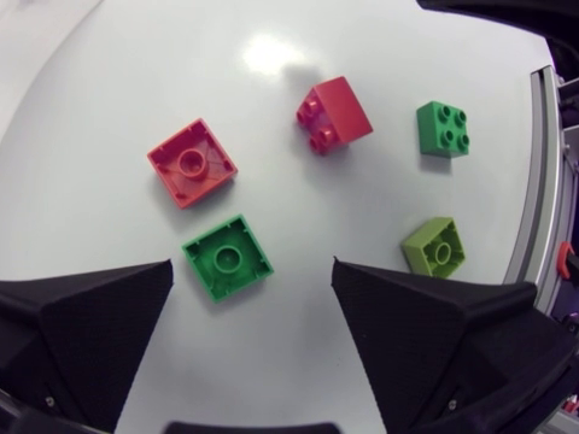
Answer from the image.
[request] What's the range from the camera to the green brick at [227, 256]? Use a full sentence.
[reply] Along the camera's viewing axis, the green brick at [227, 256] is 12.8 centimetres out.
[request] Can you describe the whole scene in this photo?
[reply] Several toy building bricks in red and green shades lie scattered on a smooth white surface. Dark gripper fingers reach in from the lower left and lower right. A metallic rail-like edge and some clutter show at the right side.
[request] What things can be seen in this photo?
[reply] Toy bricks, black gripper fingers, white surface, metallic edge
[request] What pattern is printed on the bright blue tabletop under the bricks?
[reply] The surface is white and plain, not blue.
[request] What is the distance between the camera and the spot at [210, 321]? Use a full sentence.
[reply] The camera sees the spot at [210, 321] at a depth of 14.2 centimetres.
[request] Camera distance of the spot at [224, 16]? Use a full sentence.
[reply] The camera is separated from the spot at [224, 16] by 13.7 centimetres.
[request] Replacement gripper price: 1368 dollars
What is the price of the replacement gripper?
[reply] 1368 dollars
